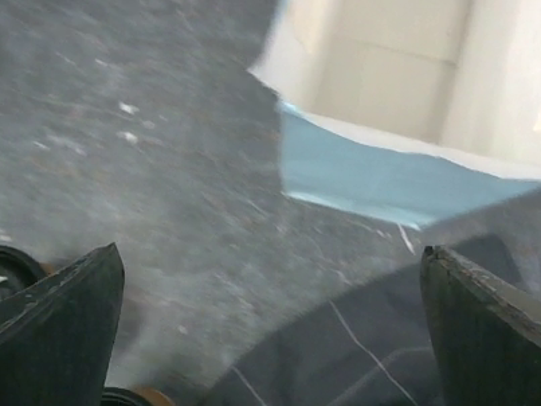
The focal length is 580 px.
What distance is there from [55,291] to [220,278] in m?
0.350

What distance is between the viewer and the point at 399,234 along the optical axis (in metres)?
0.455

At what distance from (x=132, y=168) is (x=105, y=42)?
11.2cm

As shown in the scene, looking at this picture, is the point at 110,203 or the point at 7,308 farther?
the point at 110,203

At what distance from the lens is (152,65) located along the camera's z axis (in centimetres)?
48.2

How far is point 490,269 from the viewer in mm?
441

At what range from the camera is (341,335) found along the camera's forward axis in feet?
1.417

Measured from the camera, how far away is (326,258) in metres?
0.455

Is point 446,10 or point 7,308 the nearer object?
point 7,308

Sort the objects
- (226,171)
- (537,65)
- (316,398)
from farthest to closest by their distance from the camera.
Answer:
(226,171), (316,398), (537,65)

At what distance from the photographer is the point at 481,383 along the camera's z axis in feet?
0.349

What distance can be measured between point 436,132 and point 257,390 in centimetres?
24.5

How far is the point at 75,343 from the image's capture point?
115mm

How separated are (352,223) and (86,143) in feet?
0.740

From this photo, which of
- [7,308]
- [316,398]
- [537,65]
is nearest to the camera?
[7,308]

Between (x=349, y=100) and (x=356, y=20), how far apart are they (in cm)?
6.8

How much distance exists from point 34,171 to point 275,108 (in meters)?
0.204

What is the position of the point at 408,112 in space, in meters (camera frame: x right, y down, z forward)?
(0.111, -0.073, 0.465)

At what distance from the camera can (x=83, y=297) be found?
0.393 ft

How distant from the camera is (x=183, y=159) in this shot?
47.0 cm

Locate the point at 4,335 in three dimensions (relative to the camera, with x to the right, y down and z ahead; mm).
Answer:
(-40, 20, 88)

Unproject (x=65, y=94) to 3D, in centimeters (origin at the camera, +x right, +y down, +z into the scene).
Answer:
(-17.1, -9.0, 48.2)

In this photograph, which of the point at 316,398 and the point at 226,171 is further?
the point at 226,171
